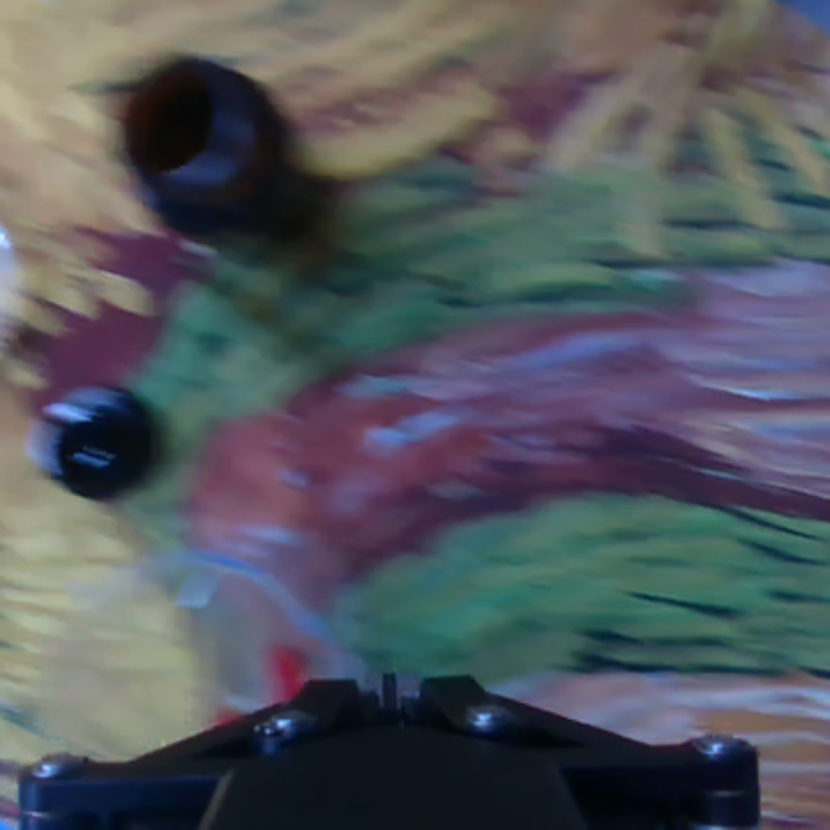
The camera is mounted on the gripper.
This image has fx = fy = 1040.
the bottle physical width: 5.1cm
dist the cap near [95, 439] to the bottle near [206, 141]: 14.3cm
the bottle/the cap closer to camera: the bottle
